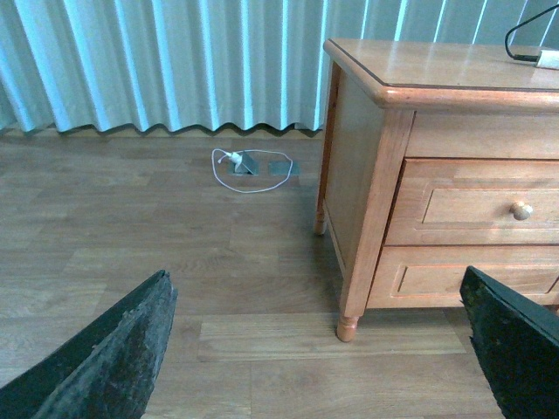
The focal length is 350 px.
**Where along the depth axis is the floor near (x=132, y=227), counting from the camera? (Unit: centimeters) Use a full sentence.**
Measured from the camera, the floor near (x=132, y=227) is 98.6 centimeters away.

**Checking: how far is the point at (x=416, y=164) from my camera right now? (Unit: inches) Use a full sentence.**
In camera coordinates, the point at (x=416, y=164) has a depth of 18.2 inches.

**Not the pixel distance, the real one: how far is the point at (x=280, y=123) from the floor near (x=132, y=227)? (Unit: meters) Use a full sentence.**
In the real scene, the point at (x=280, y=123) and the floor near (x=132, y=227) are separated by 0.800 meters, point to point.

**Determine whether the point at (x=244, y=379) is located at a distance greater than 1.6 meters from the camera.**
no

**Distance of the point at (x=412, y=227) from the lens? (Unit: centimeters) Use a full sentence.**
Relative to the camera, the point at (x=412, y=227) sits at a depth of 52.4 centimeters.

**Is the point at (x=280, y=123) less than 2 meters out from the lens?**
yes

